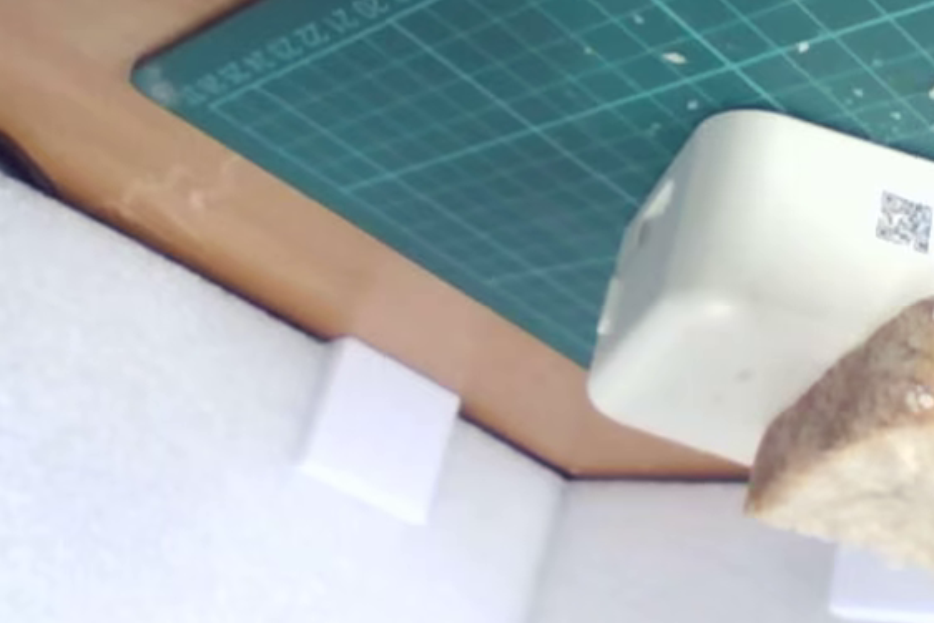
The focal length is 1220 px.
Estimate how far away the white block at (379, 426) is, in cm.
60.6
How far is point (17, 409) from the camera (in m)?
0.526
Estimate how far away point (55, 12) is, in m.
0.415
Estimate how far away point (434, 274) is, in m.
0.518
